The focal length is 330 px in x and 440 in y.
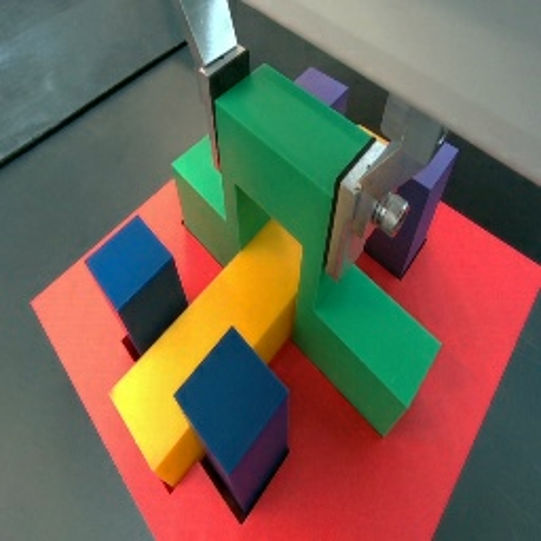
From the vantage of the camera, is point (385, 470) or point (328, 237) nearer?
point (328, 237)

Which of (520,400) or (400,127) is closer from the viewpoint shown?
(400,127)

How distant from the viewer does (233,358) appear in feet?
0.406

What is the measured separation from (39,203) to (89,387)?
220 mm

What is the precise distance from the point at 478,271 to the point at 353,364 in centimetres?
11.1

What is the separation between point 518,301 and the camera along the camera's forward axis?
191 mm

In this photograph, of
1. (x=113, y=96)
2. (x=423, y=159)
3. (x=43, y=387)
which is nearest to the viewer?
(x=423, y=159)

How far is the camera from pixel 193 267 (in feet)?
0.707

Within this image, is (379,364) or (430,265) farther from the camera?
(430,265)

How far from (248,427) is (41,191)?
0.334 meters

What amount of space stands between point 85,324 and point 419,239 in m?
0.206

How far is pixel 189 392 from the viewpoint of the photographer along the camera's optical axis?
0.390ft

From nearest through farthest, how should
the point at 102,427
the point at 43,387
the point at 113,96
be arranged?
the point at 102,427
the point at 43,387
the point at 113,96

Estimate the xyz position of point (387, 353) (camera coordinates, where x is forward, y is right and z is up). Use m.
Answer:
(0.143, 0.054, -0.027)

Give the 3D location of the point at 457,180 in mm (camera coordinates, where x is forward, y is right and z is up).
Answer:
(285, 168, 58)

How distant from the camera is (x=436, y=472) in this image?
0.503 feet

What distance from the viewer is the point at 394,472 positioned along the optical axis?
0.154m

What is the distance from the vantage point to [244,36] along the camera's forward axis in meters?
0.393

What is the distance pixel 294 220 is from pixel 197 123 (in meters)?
0.281

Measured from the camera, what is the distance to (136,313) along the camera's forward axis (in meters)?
0.147

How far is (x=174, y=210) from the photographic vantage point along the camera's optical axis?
23.9cm

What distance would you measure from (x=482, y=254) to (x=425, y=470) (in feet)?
0.371

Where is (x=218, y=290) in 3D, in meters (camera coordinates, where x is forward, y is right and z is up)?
(0.172, -0.024, -0.008)
